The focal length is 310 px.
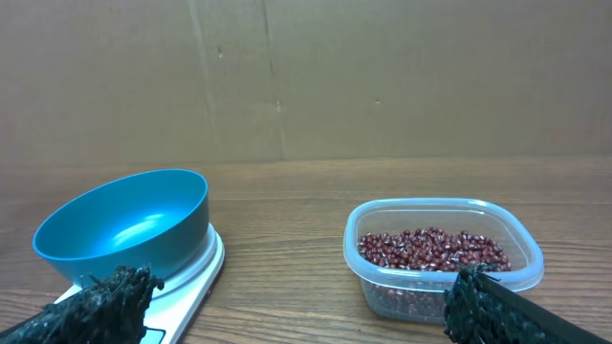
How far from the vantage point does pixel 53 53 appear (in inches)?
25.50

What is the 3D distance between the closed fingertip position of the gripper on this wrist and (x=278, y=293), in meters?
0.256

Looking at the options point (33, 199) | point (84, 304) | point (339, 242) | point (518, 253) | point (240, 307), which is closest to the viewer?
point (84, 304)

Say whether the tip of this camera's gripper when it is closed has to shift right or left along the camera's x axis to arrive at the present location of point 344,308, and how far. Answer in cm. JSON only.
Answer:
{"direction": "right", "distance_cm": 4.1}

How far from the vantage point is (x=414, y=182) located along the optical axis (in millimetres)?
514

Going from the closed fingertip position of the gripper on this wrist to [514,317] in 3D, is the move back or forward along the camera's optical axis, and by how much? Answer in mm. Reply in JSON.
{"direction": "back", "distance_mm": 26}

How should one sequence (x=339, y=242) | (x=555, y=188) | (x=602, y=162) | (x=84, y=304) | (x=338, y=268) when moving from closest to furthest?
1. (x=84, y=304)
2. (x=338, y=268)
3. (x=339, y=242)
4. (x=555, y=188)
5. (x=602, y=162)

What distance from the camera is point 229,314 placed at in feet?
1.024

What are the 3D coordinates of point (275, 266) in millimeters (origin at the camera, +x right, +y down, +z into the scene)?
(-33, 114, 368)

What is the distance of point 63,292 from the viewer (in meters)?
0.365

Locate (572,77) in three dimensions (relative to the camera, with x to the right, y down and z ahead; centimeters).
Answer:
(43.6, -15.0, 49.8)

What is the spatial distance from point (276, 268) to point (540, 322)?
12.75 inches

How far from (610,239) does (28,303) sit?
670 millimetres

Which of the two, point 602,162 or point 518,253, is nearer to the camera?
point 518,253

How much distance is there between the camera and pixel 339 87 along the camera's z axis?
0.574m

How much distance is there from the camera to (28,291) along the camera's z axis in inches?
14.67

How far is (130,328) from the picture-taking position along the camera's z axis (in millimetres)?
85

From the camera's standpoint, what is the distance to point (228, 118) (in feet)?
2.100

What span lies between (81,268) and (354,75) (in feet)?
1.586

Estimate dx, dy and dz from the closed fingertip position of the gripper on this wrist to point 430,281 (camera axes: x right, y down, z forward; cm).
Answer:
(9.7, 4.9, 13.9)

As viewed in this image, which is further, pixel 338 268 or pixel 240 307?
pixel 338 268

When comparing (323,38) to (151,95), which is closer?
(323,38)

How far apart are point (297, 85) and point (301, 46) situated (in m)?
0.070

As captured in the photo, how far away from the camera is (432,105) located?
557 millimetres

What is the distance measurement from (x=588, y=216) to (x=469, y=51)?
0.969 feet

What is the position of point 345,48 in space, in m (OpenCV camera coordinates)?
(0.074, -0.215, 0.544)

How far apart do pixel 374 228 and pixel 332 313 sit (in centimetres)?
9.9
